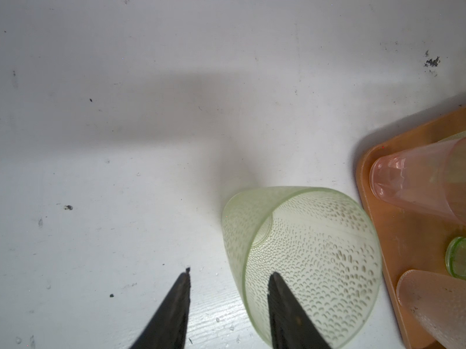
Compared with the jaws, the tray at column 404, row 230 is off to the right.
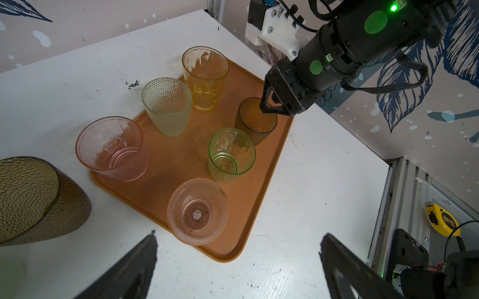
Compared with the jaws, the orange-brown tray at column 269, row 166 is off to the right.
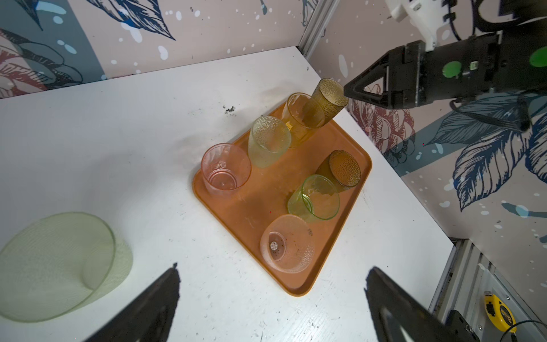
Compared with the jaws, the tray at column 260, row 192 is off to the left.
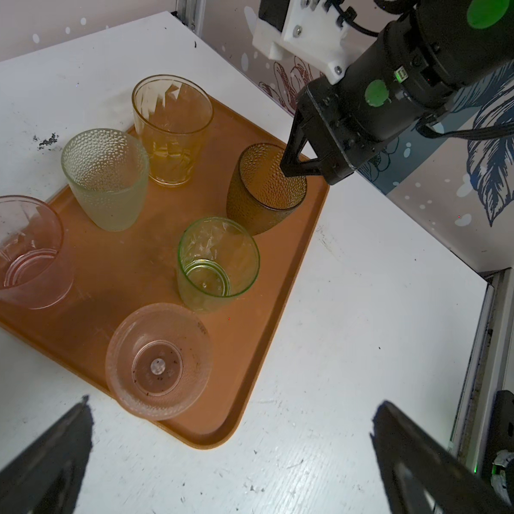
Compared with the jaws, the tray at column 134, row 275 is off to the left.
